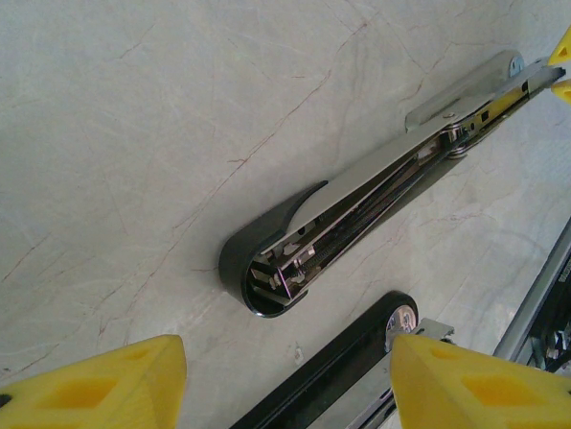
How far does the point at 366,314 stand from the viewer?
20.0 centimetres

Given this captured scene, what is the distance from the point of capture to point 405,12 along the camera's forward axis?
201mm

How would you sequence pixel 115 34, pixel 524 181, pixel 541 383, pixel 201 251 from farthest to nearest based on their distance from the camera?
1. pixel 524 181
2. pixel 201 251
3. pixel 115 34
4. pixel 541 383

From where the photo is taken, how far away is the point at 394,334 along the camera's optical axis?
0.202m

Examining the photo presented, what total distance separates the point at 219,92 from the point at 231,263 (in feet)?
0.203

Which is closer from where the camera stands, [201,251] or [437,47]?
[201,251]

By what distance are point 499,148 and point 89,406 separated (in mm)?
310

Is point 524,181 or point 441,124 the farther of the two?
point 524,181

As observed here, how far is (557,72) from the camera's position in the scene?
25.1cm

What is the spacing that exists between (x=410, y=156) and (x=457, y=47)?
11.3 cm

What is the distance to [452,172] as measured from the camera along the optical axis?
247 millimetres

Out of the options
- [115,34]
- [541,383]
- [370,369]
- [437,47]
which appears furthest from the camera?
[437,47]

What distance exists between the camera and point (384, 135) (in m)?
0.198

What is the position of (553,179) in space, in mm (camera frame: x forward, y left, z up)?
(374, -269, 35)

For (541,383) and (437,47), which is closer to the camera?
(541,383)

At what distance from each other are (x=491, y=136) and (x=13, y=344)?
302 mm

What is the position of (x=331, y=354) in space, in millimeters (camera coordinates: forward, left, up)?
(180, -22, -67)

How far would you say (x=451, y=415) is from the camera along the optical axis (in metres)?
0.062

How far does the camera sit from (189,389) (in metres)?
0.140

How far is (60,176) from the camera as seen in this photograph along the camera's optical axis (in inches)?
4.24

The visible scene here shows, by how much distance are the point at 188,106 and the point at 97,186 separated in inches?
1.60

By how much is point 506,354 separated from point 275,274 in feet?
1.010

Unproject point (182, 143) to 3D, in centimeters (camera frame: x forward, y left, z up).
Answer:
(13.0, 3.6, 2.5)
